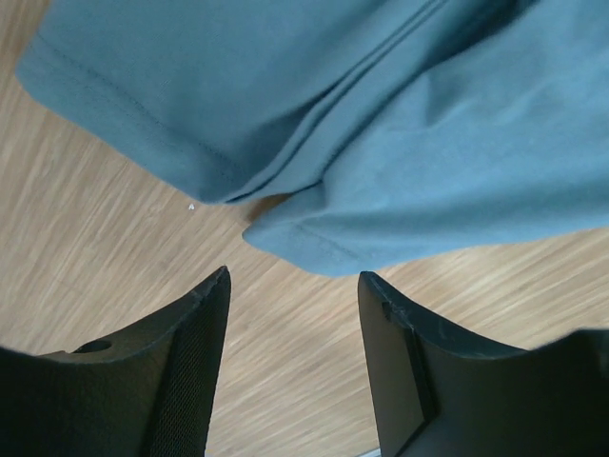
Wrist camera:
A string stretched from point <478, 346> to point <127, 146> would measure 15.3 cm.
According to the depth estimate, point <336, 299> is 23.2 cm from the camera.
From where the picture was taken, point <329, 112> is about 13.9 cm away.
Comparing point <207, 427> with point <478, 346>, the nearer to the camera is point <478, 346>.
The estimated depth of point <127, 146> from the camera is 16.0 cm.
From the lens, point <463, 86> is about 12.5 cm away.
